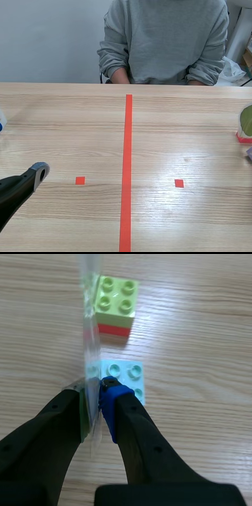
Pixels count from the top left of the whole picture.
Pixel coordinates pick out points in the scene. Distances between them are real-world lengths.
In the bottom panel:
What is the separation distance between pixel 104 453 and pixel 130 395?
8.9 centimetres

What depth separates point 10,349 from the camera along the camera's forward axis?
18.4 cm

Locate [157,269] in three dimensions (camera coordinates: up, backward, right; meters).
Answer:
(0.116, -0.214, 0.033)

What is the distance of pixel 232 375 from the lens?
200mm

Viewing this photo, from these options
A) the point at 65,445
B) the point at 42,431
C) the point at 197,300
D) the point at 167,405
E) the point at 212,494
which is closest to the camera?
the point at 212,494

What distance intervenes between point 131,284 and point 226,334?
0.365 ft

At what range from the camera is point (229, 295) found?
217 mm

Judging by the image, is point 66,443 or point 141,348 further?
point 141,348

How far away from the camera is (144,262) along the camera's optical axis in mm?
214

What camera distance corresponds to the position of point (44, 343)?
7.40 inches

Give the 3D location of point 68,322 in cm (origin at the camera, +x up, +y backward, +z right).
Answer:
(5.5, -19.4, -5.5)

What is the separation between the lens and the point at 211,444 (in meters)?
0.186

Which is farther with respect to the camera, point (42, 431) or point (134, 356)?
point (134, 356)

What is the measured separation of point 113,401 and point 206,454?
0.122m

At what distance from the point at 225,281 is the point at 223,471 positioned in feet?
0.627

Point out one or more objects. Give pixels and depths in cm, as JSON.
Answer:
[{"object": "pale blue brick", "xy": [127, 375], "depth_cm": 16.2}]

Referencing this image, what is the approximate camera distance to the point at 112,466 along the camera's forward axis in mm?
174

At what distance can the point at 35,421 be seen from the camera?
0.079m
